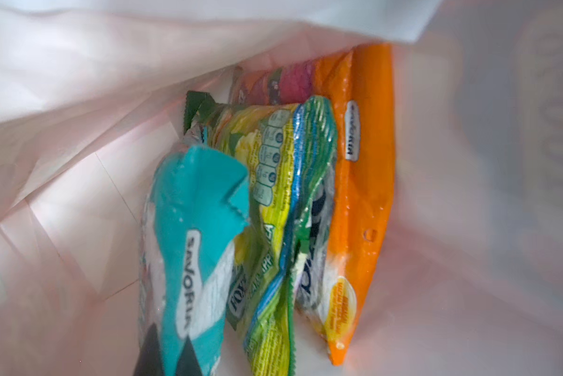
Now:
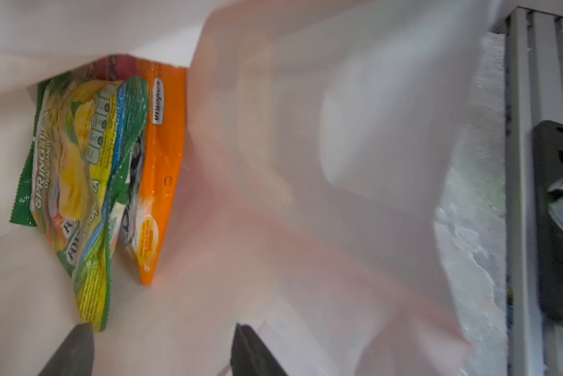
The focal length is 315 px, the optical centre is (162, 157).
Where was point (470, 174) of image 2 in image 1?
out of view
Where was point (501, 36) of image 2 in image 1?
out of view
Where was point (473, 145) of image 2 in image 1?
out of view
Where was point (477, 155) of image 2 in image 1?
out of view
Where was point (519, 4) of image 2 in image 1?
out of view
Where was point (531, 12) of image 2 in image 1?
out of view
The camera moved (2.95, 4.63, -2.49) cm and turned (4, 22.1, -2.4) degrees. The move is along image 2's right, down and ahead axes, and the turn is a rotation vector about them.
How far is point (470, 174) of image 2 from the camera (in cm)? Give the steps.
In image 1: out of view, so can't triangulate
Depth ≈ 29.9 cm
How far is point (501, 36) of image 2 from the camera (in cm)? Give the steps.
In image 1: out of view, so can't triangulate
Depth ≈ 40.2 cm
